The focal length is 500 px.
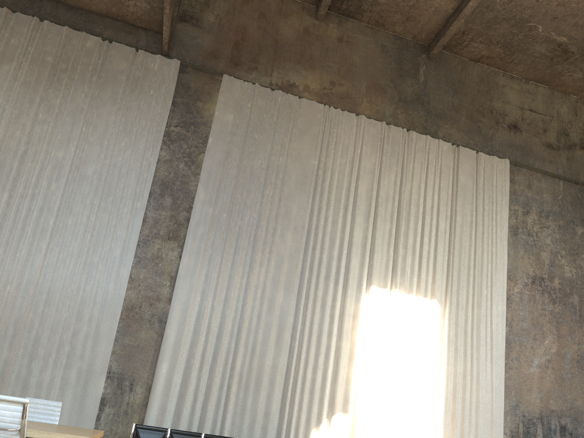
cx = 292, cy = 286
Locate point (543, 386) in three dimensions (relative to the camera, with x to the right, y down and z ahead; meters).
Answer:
(6.04, 2.40, 12.05)

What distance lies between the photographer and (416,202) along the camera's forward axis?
12118 millimetres

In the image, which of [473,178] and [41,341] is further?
[473,178]

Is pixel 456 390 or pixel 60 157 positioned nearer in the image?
pixel 60 157

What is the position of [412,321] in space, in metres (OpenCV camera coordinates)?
(2.75, 0.79, 11.41)

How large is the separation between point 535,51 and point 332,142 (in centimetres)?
635

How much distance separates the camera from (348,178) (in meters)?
11.8

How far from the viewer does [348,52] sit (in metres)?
12.8

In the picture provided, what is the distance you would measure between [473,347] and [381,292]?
2528 millimetres

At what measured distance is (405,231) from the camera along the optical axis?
39.0 ft

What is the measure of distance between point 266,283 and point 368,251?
2567 mm

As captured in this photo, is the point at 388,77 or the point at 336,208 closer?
the point at 336,208

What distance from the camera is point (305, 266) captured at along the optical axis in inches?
429

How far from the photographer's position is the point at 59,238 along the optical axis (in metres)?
9.74

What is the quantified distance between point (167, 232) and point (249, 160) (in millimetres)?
2473

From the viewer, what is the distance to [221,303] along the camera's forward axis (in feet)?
33.8

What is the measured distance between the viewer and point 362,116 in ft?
40.1

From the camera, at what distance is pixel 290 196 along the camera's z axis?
11.2 meters

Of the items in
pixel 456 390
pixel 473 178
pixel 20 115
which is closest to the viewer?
pixel 20 115

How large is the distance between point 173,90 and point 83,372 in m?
6.32

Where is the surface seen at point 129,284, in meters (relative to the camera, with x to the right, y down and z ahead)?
(-3.26, -0.04, 10.03)

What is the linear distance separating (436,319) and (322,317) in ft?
9.11

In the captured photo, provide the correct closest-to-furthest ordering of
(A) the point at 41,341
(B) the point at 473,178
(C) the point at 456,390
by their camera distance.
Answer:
(A) the point at 41,341, (C) the point at 456,390, (B) the point at 473,178
